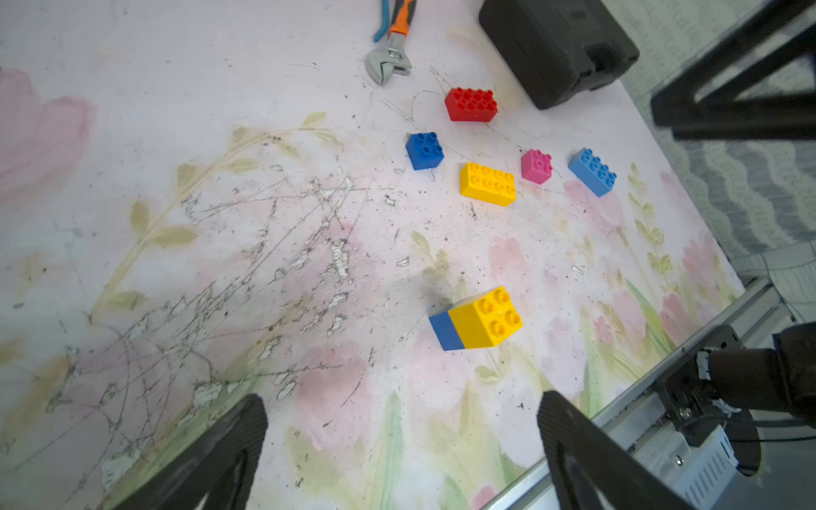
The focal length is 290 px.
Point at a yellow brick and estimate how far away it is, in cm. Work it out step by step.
Position in the image: (488, 185)
Endpoints: (460, 177), (515, 191)
Apparent size = sqrt((515 - 460)^2 + (191 - 177)^2) = 57 px
Actual size: about 6.8 cm
Depth = focal length * actual size / apparent size = 290 * 6.8 / 57 = 34.6 cm
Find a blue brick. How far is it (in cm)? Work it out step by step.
Position in the image: (593, 172)
Endpoints: (575, 154), (611, 189)
Apparent size = sqrt((611 - 575)^2 + (189 - 154)^2) = 50 px
Actual size: about 6.9 cm
Depth = focal length * actual size / apparent size = 290 * 6.9 / 50 = 40.0 cm
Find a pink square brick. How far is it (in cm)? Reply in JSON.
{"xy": [536, 167], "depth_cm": 36.5}
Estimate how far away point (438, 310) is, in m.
0.278
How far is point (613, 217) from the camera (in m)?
0.421
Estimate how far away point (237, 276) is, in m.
0.228
